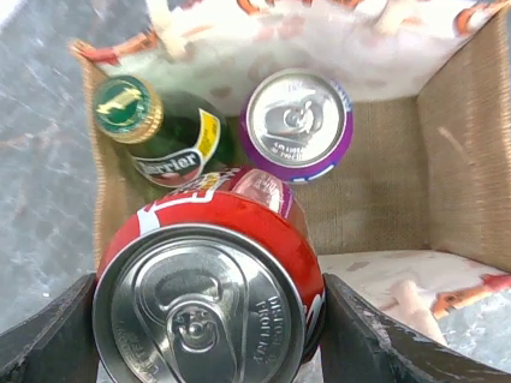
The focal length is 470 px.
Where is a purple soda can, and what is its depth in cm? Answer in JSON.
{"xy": [296, 114], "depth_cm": 25.8}
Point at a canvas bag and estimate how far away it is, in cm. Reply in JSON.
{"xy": [368, 208], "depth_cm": 35.9}
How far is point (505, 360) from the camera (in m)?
0.35
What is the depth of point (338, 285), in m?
0.13
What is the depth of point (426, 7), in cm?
21.6
